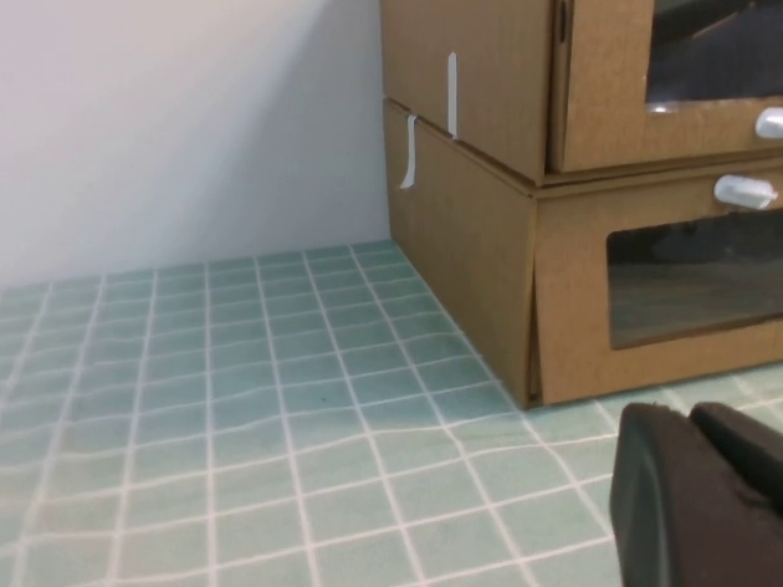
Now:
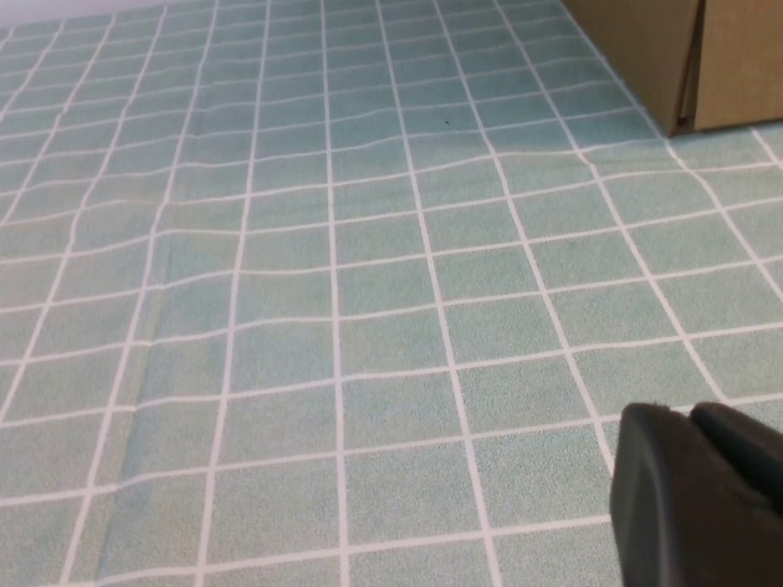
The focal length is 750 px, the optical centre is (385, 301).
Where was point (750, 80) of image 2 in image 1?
[584, 361]
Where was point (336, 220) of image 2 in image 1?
[216, 512]
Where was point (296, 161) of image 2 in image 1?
[176, 446]
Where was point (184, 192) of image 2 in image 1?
[57, 487]
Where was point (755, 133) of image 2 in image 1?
[597, 405]
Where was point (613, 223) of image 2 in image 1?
[481, 501]
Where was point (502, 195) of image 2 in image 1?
[378, 476]
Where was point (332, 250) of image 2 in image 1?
[212, 547]
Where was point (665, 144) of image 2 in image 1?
[521, 418]
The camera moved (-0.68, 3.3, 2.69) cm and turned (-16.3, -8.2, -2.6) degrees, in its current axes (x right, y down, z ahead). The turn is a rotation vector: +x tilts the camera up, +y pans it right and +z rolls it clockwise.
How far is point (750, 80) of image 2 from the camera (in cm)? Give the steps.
Same point in image 1: (584, 361)
Lens distortion: small
Without the rotation = (584, 361) rotated by (16.3, 8.2, 2.6) degrees = (711, 155)
Parallax in y = 155 - 80 = 75 px
Pixels from centre = 155 - 301 = -146 px
Depth = (focal length * move down - pixels from centre * move ahead) / parallax = (750 * 3.3 - (-146) * 2.69) / 75 = (2475 - (-392.74)) / 75 = 2867.74 / 75 = 38.2 cm
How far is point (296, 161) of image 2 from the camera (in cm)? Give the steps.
Same point in image 1: (176, 446)
Lens distortion: small
Without the rotation = (176, 446) rotated by (16.3, 8.2, 2.6) degrees = (289, 222)
Parallax in y = 222 - 161 = 61 px
Pixels from centre = 222 - 301 = -79 px
Depth = (focal length * move down - pixels from centre * move ahead) / parallax = (750 * 3.3 - (-79) * 2.69) / 61 = (2475 - (-212.51)) / 61 = 2687.51 / 61 = 44.1 cm
